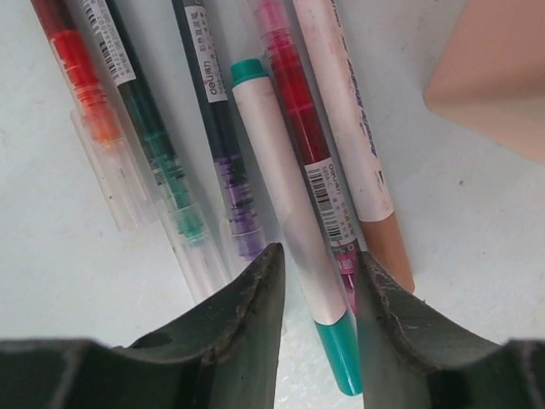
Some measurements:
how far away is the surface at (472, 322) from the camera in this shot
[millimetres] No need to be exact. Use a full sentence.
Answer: Relative to the camera, the surface at (472, 322) sits at a depth of 161 mm.
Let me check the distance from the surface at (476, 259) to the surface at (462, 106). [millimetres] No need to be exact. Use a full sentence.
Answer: In the real scene, the surface at (476, 259) and the surface at (462, 106) are separated by 65 mm, point to point.
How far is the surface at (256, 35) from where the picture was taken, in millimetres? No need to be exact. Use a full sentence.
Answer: The surface at (256, 35) lies at roughly 149 mm from the camera.
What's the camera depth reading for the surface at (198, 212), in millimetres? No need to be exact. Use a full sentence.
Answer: From where the picture was taken, the surface at (198, 212) is about 160 mm away.
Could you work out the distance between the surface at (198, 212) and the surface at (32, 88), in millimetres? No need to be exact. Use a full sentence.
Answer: Going straight from the surface at (198, 212) to the surface at (32, 88) covers 68 mm.
